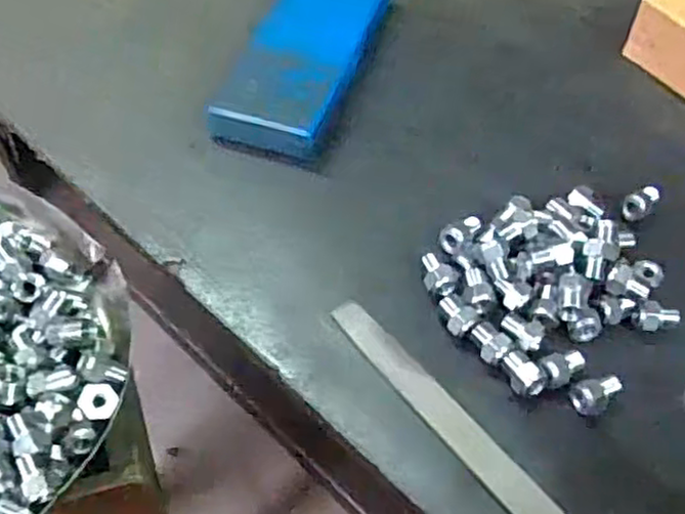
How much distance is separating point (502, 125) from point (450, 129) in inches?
1.85

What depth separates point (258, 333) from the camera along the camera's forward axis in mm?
494

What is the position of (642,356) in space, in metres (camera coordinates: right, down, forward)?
(0.202, 0.068, 0.462)

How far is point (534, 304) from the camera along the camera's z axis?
0.494m

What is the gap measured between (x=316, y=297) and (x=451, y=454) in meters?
0.145

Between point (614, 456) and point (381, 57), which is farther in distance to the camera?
point (381, 57)

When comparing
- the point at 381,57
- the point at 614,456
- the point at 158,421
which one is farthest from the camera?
the point at 158,421

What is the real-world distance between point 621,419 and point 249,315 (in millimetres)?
260

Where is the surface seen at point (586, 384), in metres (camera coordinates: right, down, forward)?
(0.158, 0.083, 0.445)

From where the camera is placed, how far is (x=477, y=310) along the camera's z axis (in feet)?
1.595

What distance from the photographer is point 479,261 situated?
19.90 inches

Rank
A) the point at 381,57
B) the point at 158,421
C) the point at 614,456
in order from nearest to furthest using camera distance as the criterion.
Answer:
the point at 614,456 < the point at 381,57 < the point at 158,421

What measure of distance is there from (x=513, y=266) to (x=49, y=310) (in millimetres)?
329

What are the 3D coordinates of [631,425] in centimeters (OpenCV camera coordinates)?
(18.7, 10.9, 43.8)

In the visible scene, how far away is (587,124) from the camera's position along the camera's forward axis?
2.156ft

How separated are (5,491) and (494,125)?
0.470 metres

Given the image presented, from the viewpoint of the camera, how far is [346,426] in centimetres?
44.9

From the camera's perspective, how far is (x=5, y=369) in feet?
1.552

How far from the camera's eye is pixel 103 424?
473 millimetres

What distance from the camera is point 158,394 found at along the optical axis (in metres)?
1.058

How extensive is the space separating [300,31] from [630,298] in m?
0.366

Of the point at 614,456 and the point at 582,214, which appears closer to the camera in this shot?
the point at 614,456
